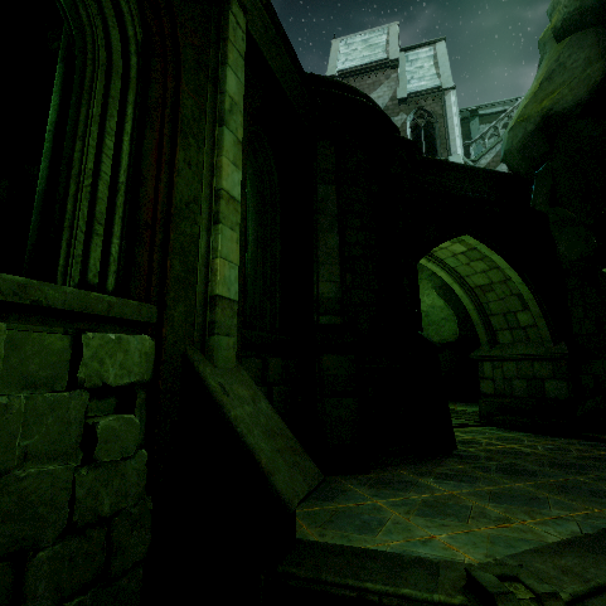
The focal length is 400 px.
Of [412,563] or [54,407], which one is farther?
[412,563]

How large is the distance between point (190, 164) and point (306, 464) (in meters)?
3.38

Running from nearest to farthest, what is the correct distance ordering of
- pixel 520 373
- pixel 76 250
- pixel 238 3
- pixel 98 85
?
pixel 76 250 → pixel 98 85 → pixel 238 3 → pixel 520 373

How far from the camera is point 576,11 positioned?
10.4m

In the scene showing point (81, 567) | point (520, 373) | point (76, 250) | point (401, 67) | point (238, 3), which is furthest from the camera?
point (401, 67)

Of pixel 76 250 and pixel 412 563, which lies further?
pixel 412 563

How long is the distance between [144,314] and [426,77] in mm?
31687

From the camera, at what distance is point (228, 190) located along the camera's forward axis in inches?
184

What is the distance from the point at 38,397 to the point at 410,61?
3550 centimetres

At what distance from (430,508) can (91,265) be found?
16.1ft

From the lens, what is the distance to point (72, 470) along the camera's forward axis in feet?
9.32

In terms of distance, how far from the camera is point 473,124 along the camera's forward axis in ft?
96.4

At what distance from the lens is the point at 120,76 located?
12.9 feet

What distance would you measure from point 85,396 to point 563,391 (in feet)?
47.0

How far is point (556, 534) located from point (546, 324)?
10.6m

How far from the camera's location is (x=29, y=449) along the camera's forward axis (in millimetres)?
2610

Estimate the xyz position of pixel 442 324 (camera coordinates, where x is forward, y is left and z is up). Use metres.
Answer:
(16.82, -5.69, -0.77)

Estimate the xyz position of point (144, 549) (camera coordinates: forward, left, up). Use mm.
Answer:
(3450, 1293, -1973)

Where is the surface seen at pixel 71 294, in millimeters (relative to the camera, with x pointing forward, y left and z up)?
(2890, 1690, 78)

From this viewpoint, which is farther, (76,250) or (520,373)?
(520,373)

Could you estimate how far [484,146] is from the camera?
26603 millimetres

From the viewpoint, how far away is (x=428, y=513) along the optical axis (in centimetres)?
525

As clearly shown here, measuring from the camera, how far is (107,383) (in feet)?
10.5
